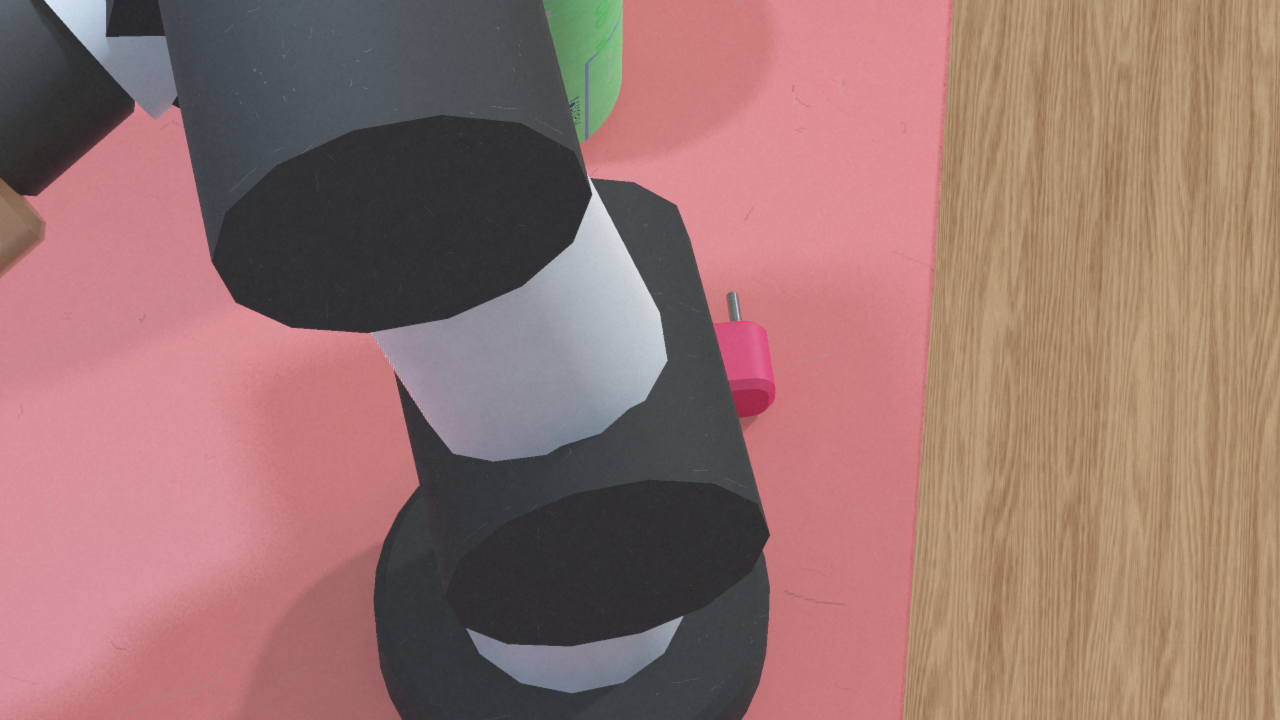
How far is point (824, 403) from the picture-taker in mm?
1545

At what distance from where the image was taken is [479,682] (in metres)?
1.449

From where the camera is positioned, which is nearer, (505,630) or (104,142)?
(505,630)

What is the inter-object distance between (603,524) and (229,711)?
22.0cm

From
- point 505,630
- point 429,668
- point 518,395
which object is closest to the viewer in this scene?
point 518,395

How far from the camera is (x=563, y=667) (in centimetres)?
143.2

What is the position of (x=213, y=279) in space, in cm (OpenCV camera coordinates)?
(-15.3, -2.9, 156.8)

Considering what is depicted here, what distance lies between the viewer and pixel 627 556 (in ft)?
4.386

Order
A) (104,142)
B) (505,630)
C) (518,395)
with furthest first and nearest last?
(104,142) > (505,630) > (518,395)

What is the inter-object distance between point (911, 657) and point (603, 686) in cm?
105.9

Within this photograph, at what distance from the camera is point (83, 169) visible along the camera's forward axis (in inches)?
62.67

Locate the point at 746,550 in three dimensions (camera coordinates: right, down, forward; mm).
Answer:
(33, 59, 1351)

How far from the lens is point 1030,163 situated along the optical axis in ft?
8.740

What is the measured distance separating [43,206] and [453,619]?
0.795 feet

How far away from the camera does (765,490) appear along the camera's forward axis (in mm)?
1527

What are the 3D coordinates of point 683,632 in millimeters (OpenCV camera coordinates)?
(14, 91, 1459)

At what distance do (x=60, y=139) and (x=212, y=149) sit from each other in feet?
0.426

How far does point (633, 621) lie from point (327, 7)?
0.313 metres

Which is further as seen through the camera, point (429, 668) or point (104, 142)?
point (104, 142)

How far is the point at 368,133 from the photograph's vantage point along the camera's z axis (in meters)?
1.109

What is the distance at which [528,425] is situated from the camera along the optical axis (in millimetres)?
1287

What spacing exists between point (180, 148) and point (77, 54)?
35.5 centimetres
